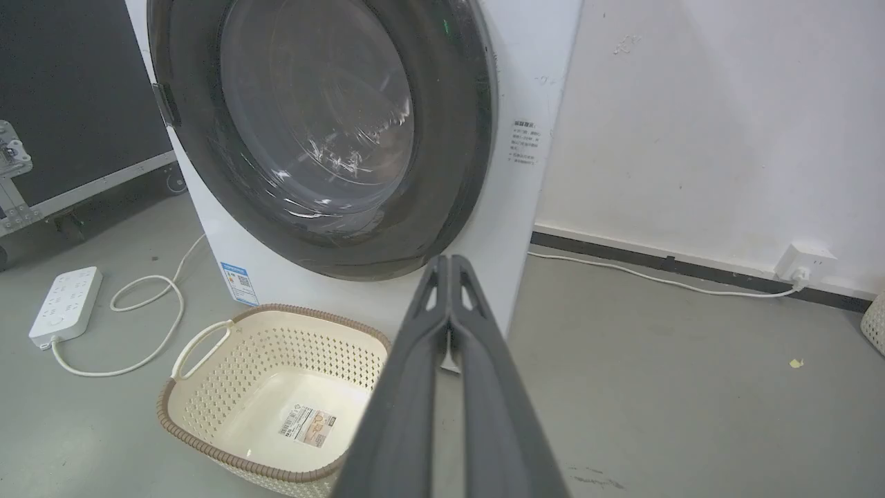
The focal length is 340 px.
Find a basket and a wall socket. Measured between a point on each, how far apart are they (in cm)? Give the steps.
Basket: pixel (265, 405), depth ≈ 59.3 cm
Wall socket: pixel (806, 254), depth ≈ 78.3 cm
Gap in the image plane ≈ 123.3 cm
Depth gap = 78.3 - 59.3 = 19.0 cm
Straight-line distance = √(gap in the image plane² + depth gap²) = √(123.3² + 19.0²) = 124.8 cm
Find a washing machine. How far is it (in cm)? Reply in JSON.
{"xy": [357, 109], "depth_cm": 46.1}
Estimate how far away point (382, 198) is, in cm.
47.6
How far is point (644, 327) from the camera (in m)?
0.78
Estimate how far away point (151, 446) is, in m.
0.53
